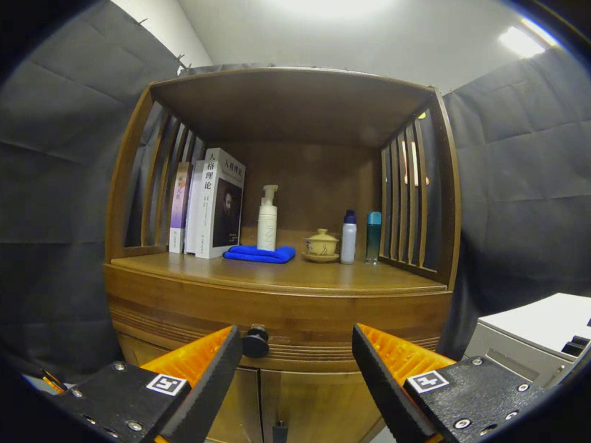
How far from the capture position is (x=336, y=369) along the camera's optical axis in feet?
0.822

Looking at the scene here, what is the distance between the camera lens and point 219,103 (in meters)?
0.416

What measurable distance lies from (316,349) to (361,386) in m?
0.113

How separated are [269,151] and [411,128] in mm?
396

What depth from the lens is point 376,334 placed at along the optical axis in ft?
0.397

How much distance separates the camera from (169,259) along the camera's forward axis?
39.1cm

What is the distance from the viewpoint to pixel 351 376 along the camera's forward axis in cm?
24.8

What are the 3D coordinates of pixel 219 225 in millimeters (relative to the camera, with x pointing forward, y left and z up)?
(496, 166, -9)

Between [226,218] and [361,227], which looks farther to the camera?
[361,227]

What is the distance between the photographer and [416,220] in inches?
33.66

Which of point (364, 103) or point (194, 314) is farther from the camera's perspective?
point (364, 103)

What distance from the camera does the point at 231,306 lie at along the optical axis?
26.3 centimetres

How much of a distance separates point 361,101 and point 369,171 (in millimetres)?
296

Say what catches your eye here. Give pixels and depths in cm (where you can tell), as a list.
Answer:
- countertop (294, 277)
- white book (209, 202): 45.7 cm

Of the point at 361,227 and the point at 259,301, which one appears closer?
the point at 259,301

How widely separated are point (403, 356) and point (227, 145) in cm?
70.7

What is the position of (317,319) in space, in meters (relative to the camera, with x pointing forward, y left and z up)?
(0.260, -0.027, -0.136)

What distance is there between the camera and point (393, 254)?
0.530m
